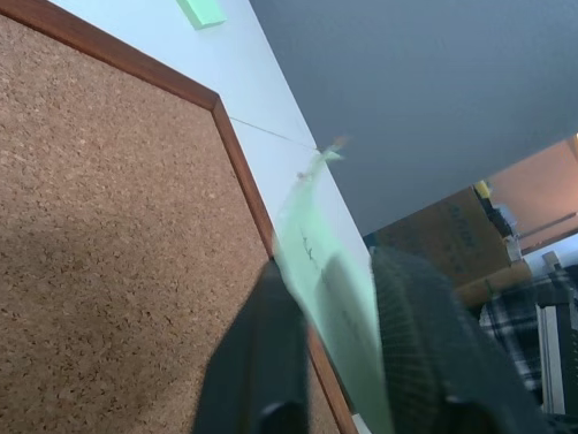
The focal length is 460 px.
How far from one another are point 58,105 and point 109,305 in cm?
7.6

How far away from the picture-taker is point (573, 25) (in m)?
0.645

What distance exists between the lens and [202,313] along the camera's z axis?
0.184 meters

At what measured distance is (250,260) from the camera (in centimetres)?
24.0

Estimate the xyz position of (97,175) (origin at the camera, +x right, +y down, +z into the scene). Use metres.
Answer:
(-0.069, -0.015, 0.167)

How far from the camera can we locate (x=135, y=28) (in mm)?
272

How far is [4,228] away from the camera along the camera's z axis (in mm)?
125

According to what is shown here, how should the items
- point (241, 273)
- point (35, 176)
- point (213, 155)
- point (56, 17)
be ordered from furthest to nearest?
1. point (213, 155)
2. point (241, 273)
3. point (56, 17)
4. point (35, 176)

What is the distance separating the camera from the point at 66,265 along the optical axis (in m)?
0.137

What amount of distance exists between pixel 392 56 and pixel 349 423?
598mm

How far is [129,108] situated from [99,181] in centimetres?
5.2

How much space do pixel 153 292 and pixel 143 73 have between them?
118 mm

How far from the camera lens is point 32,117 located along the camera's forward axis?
152 mm

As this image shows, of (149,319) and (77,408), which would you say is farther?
(149,319)

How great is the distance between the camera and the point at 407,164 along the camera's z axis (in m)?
0.814

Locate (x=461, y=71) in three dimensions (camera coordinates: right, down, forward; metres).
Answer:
(0.269, -0.227, 0.702)

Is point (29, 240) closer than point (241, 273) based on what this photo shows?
Yes

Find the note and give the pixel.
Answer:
(337, 310)
